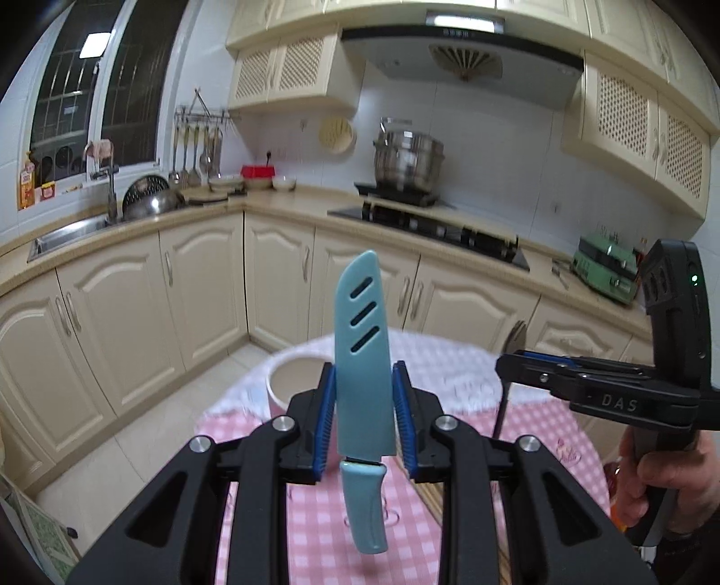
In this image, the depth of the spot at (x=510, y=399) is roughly 0.38 m.
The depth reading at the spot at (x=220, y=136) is 1.32 m.
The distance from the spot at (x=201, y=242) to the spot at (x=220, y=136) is 0.88 m.
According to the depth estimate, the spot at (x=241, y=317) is 1.36 m from the camera.
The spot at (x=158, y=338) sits 0.89 m from the camera.
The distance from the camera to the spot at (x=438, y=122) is 1.13 m.
